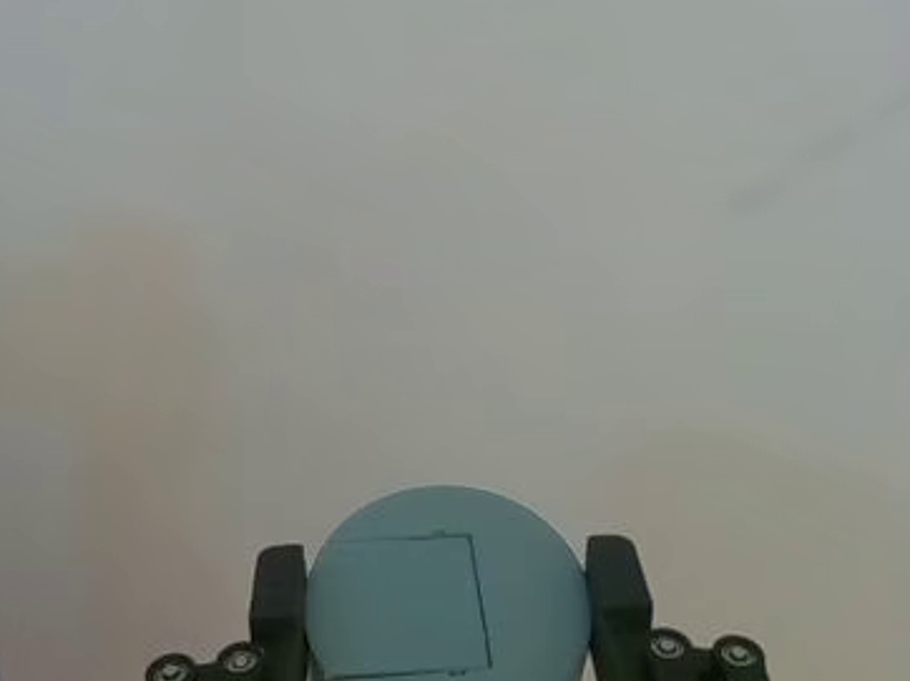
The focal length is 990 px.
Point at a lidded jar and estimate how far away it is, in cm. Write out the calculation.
Pixel: (443, 642)
Edge pixels: (310, 634), (589, 634)
Span in pixels = 589 - 310 = 279 px
Actual span ~ 4.4 cm
Depth = focal length * actual span / span in pixels = 990 * 4.4 / 279 = 15.6 cm
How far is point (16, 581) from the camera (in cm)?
44.7
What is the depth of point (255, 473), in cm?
40.1
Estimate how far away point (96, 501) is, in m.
0.426
